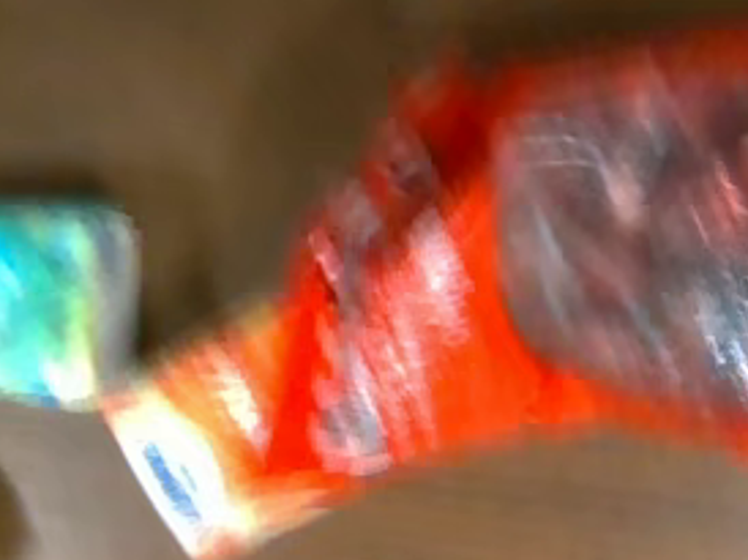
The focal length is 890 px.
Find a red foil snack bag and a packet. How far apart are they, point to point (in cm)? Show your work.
Red foil snack bag: pixel (591, 249), depth ≈ 20.0 cm
Packet: pixel (9, 277), depth ≈ 25.3 cm
Gap in the image plane ≈ 15.4 cm
Depth gap = 25.3 - 20.0 = 5.3 cm
Total distance = sqrt(gap in the image plane^2 + depth gap^2) = sqrt(15.4^2 + 5.3^2) = 16.3 cm
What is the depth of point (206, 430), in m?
0.236
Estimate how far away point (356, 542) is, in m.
0.258
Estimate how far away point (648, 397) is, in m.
0.207
